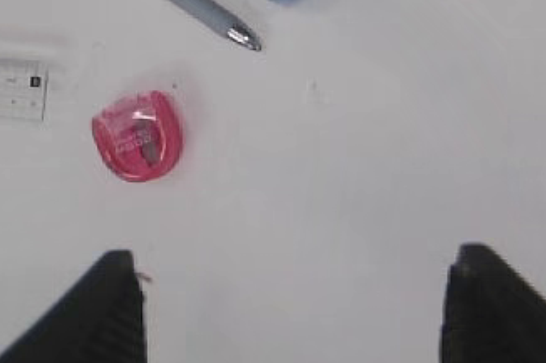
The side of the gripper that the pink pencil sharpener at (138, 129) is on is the left.
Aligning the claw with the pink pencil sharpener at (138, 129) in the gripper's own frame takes 6.6 centimeters left and 9.8 centimeters down.
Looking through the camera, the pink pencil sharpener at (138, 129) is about 38.3 centimeters away.
